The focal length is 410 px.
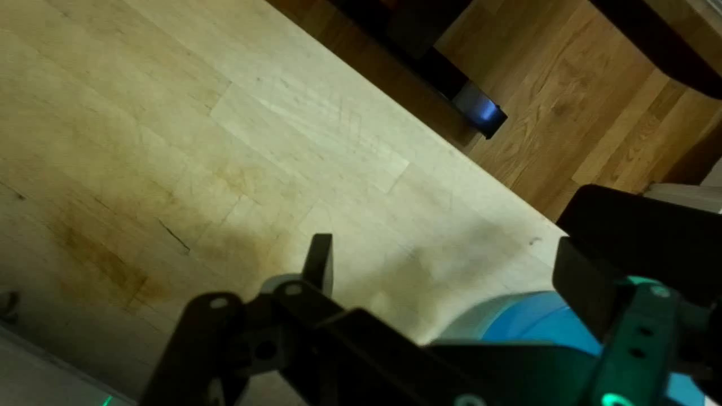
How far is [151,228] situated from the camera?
232 millimetres

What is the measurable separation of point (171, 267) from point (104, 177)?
6.1 cm

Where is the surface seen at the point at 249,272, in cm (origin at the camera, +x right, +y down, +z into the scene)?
(-6.7, 3.9, 24.0)

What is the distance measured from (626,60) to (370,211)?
1.25m

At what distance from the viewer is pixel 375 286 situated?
24.7 cm

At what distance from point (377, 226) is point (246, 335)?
0.14 meters

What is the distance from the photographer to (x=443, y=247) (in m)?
0.25

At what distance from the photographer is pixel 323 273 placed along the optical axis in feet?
0.42

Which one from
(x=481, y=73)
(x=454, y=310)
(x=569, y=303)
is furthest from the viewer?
(x=481, y=73)

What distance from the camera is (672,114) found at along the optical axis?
1199 millimetres

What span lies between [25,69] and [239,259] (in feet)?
0.49

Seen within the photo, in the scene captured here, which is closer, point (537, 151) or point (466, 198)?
point (466, 198)

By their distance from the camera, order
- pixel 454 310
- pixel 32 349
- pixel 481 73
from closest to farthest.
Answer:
pixel 32 349
pixel 454 310
pixel 481 73

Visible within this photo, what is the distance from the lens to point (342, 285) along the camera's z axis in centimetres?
24.5

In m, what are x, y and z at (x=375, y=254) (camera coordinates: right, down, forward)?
(0.007, 0.029, 0.244)

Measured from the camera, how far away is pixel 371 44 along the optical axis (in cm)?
109.8

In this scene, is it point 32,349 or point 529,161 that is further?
point 529,161

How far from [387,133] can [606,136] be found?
1.18 metres

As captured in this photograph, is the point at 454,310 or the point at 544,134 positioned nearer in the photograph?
the point at 454,310

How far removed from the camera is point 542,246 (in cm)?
25.1

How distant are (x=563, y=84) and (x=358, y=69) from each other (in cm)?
57.4

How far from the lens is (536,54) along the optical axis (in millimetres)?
1140

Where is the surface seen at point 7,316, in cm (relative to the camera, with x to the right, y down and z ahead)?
(-19.7, 6.2, 22.9)
